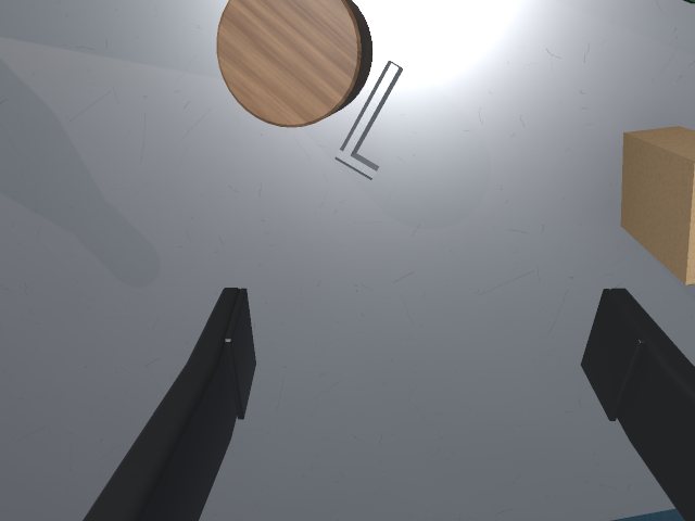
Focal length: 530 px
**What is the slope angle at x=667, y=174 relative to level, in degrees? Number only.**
90

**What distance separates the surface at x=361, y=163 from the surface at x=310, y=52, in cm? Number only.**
6

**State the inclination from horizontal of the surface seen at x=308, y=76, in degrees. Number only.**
0

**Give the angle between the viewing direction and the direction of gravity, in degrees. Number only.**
23

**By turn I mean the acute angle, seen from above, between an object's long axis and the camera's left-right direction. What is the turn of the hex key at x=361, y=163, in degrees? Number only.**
61

